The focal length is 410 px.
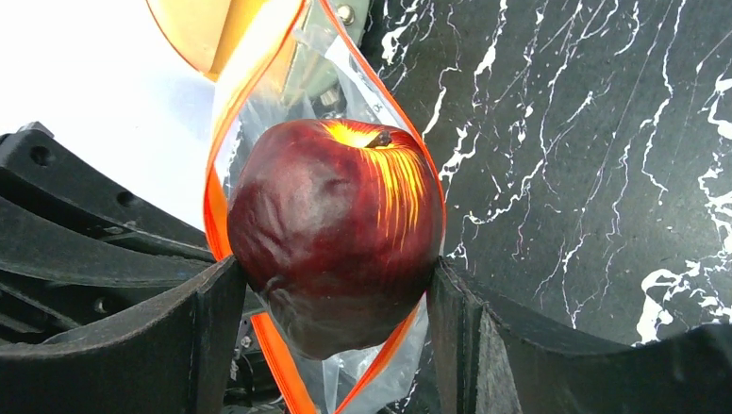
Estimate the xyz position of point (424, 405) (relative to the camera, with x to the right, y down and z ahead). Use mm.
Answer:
(53, 182, 368)

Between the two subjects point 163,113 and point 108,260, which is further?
point 163,113

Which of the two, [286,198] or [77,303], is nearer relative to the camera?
[286,198]

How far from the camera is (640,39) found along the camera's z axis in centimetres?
30.1

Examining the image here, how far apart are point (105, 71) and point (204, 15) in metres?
0.284

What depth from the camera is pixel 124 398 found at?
0.064 metres

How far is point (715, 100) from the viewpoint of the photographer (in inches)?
10.56

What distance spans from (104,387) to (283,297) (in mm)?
64

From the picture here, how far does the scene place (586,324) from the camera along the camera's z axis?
0.969 feet

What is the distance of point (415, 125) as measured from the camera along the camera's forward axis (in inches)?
16.53

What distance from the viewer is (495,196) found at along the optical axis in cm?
35.4

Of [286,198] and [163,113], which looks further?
[163,113]

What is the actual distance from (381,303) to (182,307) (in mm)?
55

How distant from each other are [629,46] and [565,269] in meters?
0.172

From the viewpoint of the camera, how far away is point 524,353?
6.6 centimetres

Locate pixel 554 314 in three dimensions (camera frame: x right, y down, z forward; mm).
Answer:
(143, 82, 310)

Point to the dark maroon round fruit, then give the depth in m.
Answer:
(335,230), 0.111 m

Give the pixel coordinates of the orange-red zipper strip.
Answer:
[219, 208]

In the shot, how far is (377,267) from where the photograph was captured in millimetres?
115
